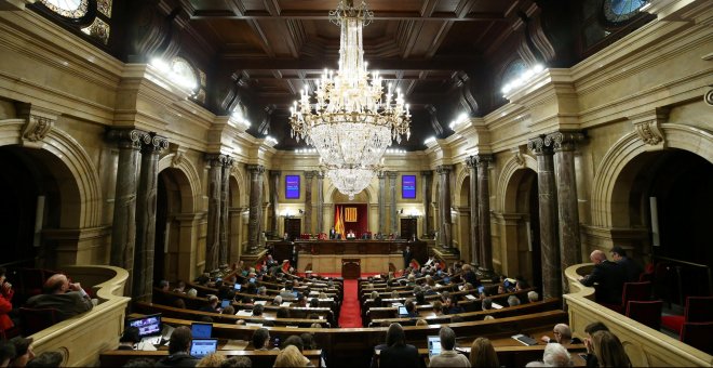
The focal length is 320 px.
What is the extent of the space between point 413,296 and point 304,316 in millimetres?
3012

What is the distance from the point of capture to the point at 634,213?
6211 millimetres

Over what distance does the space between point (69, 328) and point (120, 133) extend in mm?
4113

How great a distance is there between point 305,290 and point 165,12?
744 centimetres

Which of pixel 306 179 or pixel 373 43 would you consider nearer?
pixel 373 43

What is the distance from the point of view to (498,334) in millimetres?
5160

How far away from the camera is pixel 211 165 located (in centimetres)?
1038

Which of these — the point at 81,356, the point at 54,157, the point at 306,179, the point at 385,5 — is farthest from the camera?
the point at 306,179

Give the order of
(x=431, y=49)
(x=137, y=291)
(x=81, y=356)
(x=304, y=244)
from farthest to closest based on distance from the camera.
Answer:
1. (x=304, y=244)
2. (x=431, y=49)
3. (x=137, y=291)
4. (x=81, y=356)

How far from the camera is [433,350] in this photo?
400 cm

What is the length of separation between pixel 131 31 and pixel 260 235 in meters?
9.95

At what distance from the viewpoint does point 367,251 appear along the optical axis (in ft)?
49.4

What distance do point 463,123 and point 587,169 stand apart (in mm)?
4943

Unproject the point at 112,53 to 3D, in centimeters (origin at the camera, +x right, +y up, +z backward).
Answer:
(-477, 255, -631)

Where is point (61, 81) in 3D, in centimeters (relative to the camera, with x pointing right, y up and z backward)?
(-486, 168, -530)

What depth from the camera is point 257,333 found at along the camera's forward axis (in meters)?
3.87

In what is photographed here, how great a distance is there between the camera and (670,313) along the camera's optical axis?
604 cm

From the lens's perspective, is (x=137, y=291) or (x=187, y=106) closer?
(x=137, y=291)

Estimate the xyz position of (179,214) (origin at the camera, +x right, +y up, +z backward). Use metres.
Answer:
(-5.23, -0.91, -9.55)

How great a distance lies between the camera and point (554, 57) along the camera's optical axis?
22.0ft

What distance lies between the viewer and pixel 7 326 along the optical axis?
12.7 ft

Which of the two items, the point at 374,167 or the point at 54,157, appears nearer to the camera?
the point at 54,157

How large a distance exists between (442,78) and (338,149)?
746 cm
